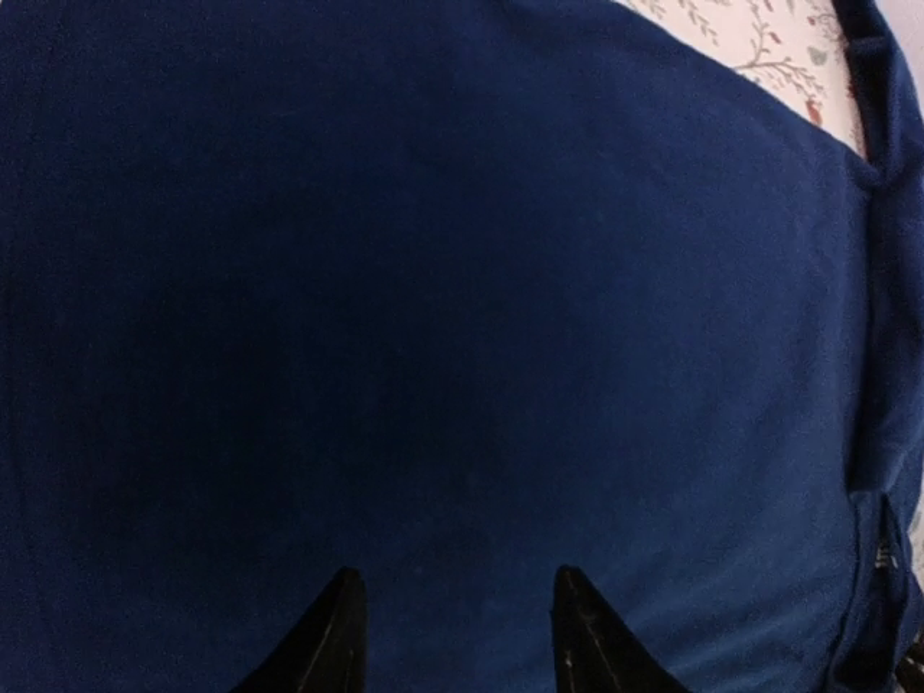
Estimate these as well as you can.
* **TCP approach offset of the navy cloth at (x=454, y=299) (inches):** 2.0
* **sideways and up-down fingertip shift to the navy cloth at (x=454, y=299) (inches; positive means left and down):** [0.1, -1.7]
